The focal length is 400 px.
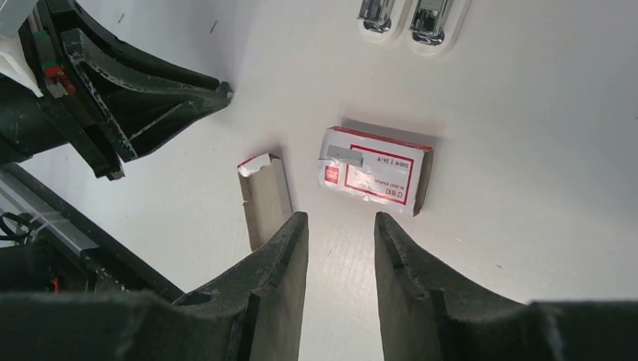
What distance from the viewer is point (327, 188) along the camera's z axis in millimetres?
269

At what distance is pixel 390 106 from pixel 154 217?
0.265 meters

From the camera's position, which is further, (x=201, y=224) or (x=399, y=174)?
(x=201, y=224)

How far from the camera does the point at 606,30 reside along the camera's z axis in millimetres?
171

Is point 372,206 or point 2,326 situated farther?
point 372,206

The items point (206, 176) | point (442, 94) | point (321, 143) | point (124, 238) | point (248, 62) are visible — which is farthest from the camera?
point (124, 238)

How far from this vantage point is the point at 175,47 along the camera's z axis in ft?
1.187

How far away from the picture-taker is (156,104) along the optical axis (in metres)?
0.273

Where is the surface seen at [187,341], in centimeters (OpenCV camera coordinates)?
(-1.3, 1.6, 4.1)

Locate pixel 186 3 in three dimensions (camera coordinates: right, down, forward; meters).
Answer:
(-0.115, -0.155, 0.350)

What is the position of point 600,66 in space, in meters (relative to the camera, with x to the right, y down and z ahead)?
(0.131, -0.053, 0.173)

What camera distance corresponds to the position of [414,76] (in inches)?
8.98

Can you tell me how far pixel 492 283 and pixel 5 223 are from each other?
2.109 ft

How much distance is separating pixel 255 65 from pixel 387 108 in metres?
0.119

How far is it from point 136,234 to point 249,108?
0.196 m

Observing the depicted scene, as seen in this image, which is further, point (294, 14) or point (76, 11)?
point (294, 14)

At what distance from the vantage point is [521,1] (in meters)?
0.192

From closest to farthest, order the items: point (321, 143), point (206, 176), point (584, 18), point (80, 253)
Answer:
point (584, 18) → point (321, 143) → point (206, 176) → point (80, 253)

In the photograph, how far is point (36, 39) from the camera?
0.216 metres

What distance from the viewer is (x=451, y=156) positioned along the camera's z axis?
0.712 feet

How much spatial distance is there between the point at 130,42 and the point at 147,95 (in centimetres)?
18.1

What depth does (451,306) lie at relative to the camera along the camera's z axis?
6.6cm

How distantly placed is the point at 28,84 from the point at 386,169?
0.189m
